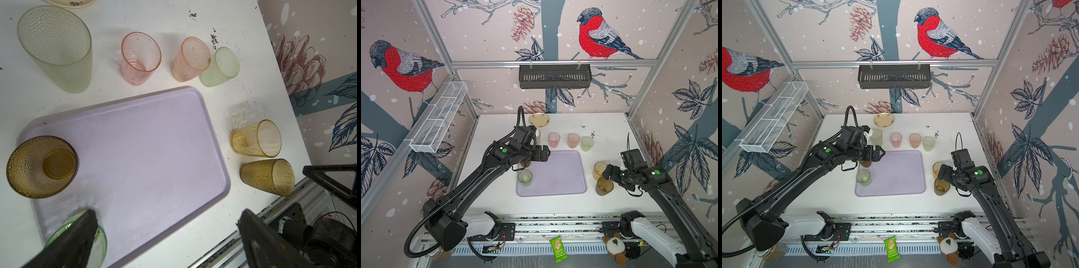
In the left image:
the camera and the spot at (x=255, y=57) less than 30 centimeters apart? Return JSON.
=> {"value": false}
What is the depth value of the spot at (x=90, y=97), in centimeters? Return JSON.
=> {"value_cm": 28.6}
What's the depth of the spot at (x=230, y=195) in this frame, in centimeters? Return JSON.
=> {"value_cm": 40.7}
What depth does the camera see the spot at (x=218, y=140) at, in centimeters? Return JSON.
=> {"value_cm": 41.6}
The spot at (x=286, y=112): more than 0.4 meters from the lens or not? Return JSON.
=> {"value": true}
